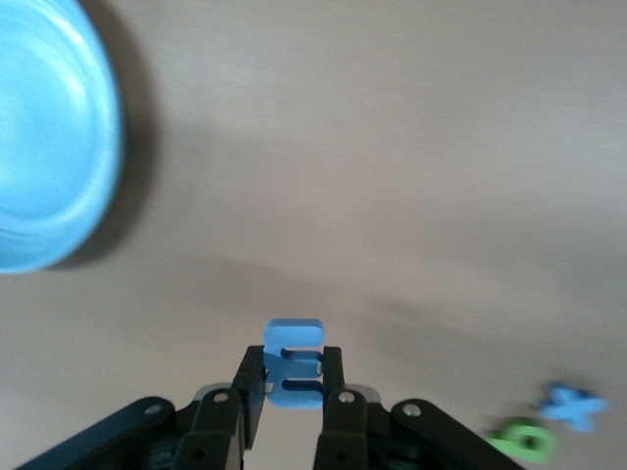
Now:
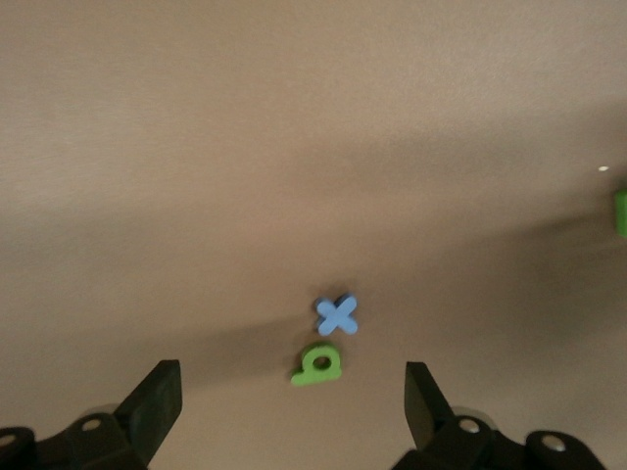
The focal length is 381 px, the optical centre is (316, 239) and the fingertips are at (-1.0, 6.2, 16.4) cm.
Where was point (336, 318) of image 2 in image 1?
[570, 410]
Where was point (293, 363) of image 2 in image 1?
[492, 425]
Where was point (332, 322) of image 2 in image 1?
[563, 412]
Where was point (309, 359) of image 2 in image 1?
[519, 432]
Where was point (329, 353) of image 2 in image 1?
[546, 438]
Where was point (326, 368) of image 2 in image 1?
[534, 449]
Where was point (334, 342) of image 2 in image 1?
[554, 429]
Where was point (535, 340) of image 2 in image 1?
out of view
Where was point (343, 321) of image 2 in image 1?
[577, 416]
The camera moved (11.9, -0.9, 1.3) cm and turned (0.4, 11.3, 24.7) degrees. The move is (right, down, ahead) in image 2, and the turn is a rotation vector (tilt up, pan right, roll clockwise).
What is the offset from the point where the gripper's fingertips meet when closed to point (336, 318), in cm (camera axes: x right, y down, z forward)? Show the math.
Same point in image 1: (570, 410)
Lens distortion: small
Without the rotation = (570, 410) rotated by (-0.4, -11.3, -24.7) degrees = (516, 300)
Parallax in x = 516 - 336 = 180 px
Pixels from centre = 516 - 316 = 200 px
Depth = (focal length · move right - pixels from centre · move ahead) / parallax = (381 · 11.9 - 200 · 1.3) / 180 = (4533.9 - 260) / 180 = 4273.9 / 180 = 23.7 cm
Right of the camera = (x - centre x) · depth / focal length = (336 - 316) · 23.7 / 381 = 1.2 cm
Down from the camera = (y - centre y) · depth / focal length = (318 - 239) · 23.7 / 381 = 4.9 cm
Offset = (right, down, depth) - fingertips = (1.2, 4.9, 23.7) - (-1.0, 6.2, 16.4) = (2.2, -1.3, 7.3) cm
Would the fingertips close on that exact spot? no
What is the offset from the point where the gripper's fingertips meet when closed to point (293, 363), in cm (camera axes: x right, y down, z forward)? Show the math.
Same point in image 1: (492, 425)
Lens distortion: small
Without the rotation = (492, 425) rotated by (-0.4, -11.3, -24.7) degrees = (465, 344)
Parallax in x = 465 - 293 = 172 px
Pixels from centre = 465 - 316 = 149 px
Depth = (focal length · move right - pixels from centre · move ahead) / parallax = (381 · 11.9 - 149 · 1.3) / 172 = (4533.9 - 193.7) / 172 = 4340.2 / 172 = 25.2 cm
Right of the camera = (x - centre x) · depth / focal length = (293 - 316) · 25.2 / 381 = -1.5 cm
Down from the camera = (y - centre y) · depth / focal length = (363 - 239) · 25.2 / 381 = 8.2 cm
Offset = (right, down, depth) - fingertips = (-1.5, 8.2, 25.2) - (-1.0, 6.2, 16.4) = (-0.5, 2.0, 8.8) cm
Would the fingertips close on that exact spot? no
